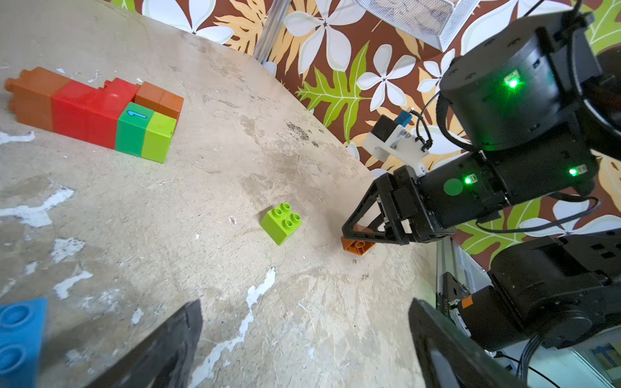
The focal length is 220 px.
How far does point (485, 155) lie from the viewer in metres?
0.184

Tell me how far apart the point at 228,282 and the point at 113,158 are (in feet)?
0.471

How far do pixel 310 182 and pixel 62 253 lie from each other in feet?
0.902

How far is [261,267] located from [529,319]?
0.302 metres

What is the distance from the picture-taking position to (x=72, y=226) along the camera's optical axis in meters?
0.142

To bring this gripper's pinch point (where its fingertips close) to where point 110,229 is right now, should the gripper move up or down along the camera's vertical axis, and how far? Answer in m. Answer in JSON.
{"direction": "up", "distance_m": 0.024}

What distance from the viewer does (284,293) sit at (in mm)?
198

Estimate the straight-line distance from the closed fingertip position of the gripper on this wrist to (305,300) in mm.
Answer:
119

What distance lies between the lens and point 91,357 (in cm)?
11.1

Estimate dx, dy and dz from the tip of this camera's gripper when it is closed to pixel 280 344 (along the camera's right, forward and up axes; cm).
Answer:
(-2.1, 7.2, -6.0)

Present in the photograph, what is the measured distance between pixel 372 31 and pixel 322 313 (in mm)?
626

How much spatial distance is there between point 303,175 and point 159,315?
0.254m

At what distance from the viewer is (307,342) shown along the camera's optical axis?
18.0cm

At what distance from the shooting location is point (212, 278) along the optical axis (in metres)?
0.170

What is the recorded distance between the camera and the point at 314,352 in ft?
0.583

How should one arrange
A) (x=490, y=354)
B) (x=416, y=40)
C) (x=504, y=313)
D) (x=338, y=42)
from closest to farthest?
(x=504, y=313) → (x=490, y=354) → (x=416, y=40) → (x=338, y=42)

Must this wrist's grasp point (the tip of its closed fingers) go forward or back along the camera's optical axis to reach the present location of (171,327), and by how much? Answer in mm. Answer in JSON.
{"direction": "back", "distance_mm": 19}

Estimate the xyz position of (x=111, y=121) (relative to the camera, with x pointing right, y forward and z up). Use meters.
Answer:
(-0.163, 0.180, 0.053)

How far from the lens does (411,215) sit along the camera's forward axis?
20.4 centimetres

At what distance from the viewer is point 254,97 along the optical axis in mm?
457

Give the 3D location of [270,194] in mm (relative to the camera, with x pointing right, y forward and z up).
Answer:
(-48, 278, -5)

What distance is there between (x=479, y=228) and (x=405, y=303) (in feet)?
1.277

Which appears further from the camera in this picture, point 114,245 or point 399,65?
point 399,65

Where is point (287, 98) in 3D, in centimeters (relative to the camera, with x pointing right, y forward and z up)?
(-5.5, 57.9, 22.8)

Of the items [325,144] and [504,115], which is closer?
[504,115]

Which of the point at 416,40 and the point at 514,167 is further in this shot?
the point at 416,40

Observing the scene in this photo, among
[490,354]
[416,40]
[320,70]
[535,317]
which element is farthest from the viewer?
[320,70]
